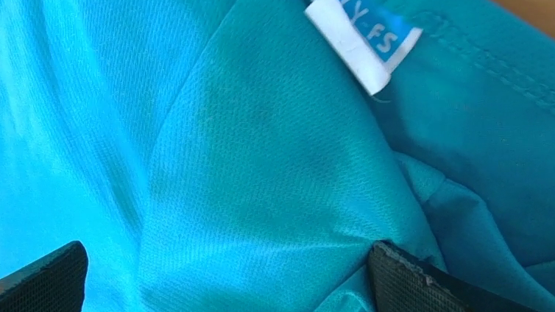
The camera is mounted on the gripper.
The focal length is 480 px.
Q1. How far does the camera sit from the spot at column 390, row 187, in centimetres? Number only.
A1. 12.3

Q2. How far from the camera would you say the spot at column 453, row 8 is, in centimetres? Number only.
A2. 11.1

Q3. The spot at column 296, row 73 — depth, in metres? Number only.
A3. 0.123

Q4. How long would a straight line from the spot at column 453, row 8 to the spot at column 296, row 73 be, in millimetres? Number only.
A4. 38

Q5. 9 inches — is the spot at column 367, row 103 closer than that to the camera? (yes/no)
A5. yes

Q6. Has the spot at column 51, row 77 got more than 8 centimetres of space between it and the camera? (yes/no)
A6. yes

